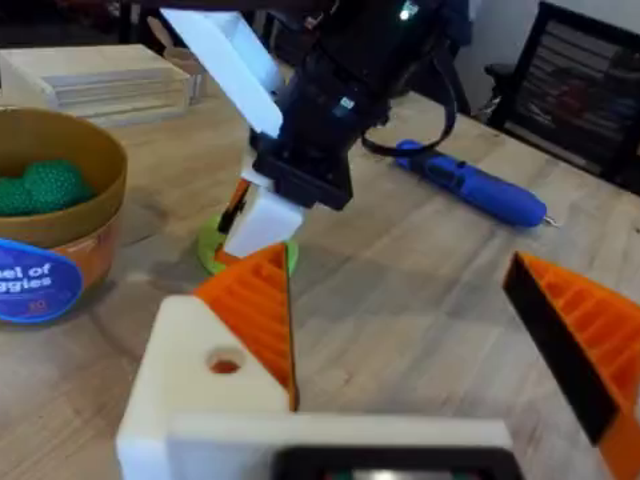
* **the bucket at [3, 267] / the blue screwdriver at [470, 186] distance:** 530 mm
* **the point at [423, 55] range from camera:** 280 mm
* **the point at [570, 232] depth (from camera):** 673 mm
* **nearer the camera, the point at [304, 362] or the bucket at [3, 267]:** the bucket at [3, 267]
